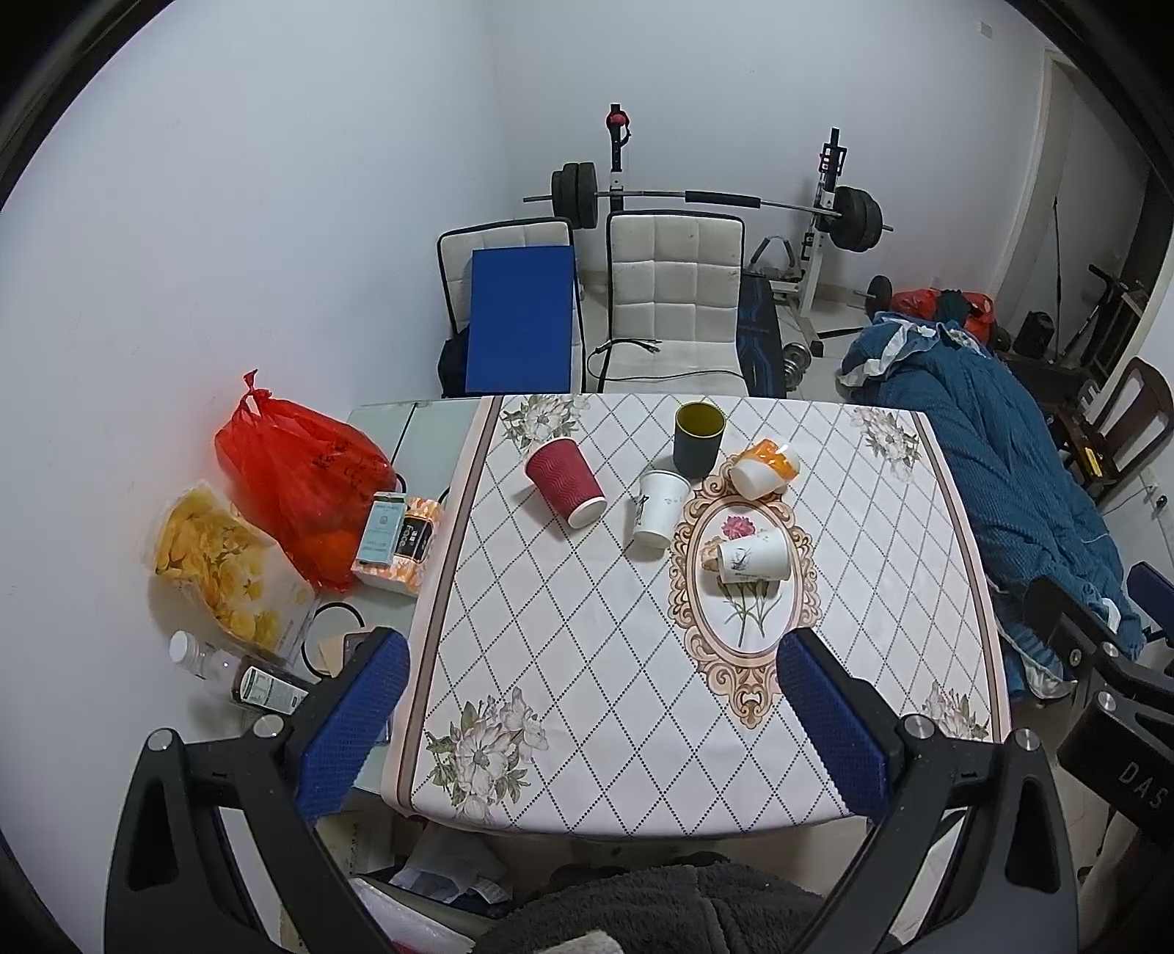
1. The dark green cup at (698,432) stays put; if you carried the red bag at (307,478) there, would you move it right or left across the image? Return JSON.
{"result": "right"}
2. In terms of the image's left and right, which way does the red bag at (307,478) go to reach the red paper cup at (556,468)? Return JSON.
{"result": "right"}
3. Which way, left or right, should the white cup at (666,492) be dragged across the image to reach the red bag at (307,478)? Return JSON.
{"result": "left"}
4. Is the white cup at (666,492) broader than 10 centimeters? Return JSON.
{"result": false}
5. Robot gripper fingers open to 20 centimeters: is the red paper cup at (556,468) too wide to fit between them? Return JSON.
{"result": false}
